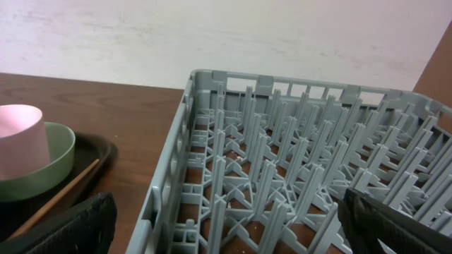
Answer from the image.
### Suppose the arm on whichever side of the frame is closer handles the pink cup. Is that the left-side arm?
Yes.

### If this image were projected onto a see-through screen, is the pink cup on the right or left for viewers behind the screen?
Right.

